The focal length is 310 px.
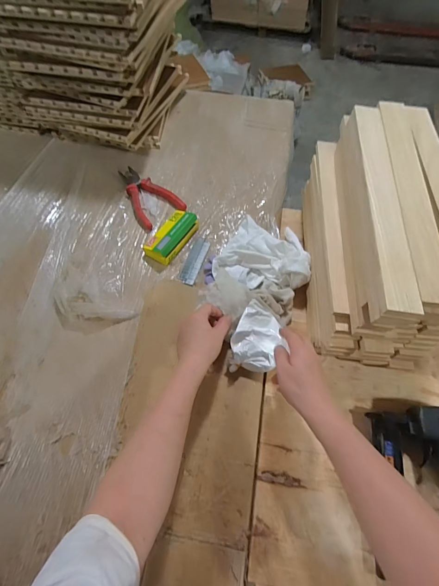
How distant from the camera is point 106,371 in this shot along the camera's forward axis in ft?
1.768

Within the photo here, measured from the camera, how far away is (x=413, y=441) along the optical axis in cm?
47.4

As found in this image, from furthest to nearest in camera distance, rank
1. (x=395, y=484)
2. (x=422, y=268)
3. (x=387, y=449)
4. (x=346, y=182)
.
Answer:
(x=346, y=182), (x=387, y=449), (x=422, y=268), (x=395, y=484)

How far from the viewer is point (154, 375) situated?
0.548 metres

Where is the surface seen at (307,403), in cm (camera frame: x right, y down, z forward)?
(11.0, 13.7, 38.9)

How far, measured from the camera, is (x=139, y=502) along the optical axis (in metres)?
0.330

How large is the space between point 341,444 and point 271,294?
0.288 meters

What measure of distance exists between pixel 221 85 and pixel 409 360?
1.895m

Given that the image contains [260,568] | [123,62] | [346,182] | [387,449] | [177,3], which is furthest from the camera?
[177,3]

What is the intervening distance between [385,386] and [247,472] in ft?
0.902

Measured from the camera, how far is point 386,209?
0.402 metres

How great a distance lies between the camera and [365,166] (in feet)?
1.451

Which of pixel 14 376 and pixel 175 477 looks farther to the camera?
pixel 14 376

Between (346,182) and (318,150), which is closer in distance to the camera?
(346,182)

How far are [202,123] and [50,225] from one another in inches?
19.43

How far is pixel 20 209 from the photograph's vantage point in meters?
0.699

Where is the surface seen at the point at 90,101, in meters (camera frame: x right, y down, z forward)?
(-0.288, -0.426, 0.694)

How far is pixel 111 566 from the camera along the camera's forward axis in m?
0.265

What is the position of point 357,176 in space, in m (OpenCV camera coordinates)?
(0.204, -0.172, 0.462)

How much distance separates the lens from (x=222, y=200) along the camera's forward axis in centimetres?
73.3

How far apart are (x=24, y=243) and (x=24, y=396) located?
32.3cm

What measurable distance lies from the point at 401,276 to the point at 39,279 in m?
0.625
